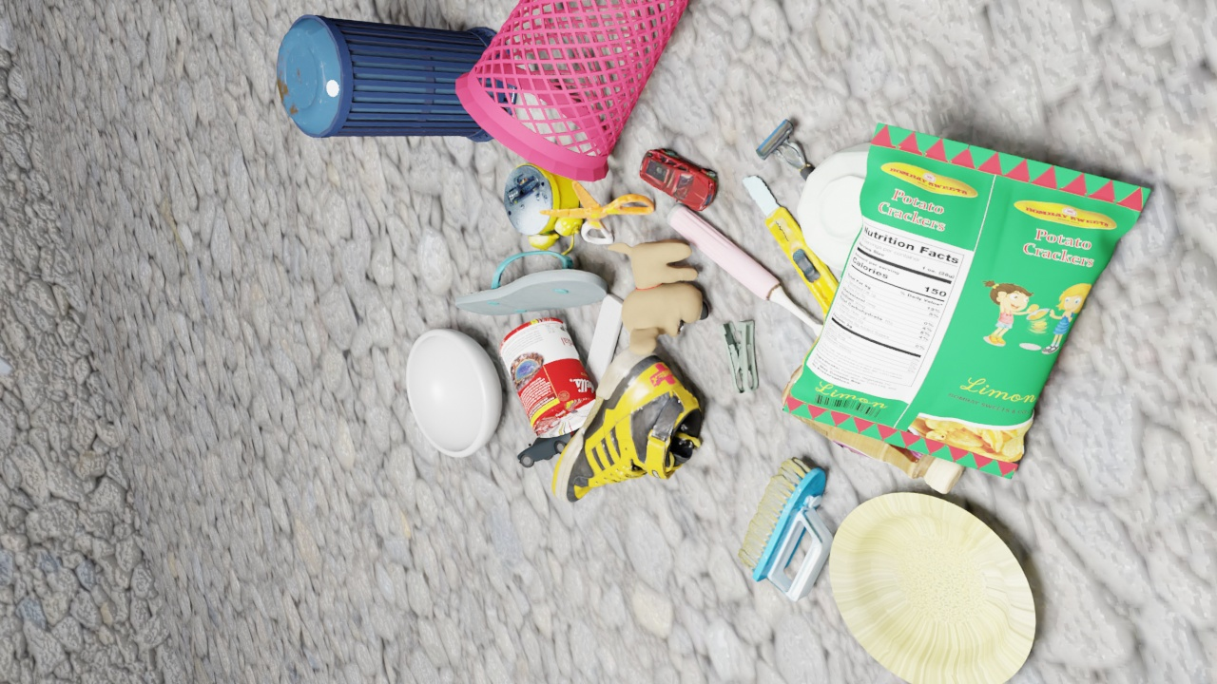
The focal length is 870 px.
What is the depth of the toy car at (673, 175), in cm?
90.4
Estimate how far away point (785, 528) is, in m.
0.838
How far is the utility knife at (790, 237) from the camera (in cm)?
83.4
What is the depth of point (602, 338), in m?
1.025
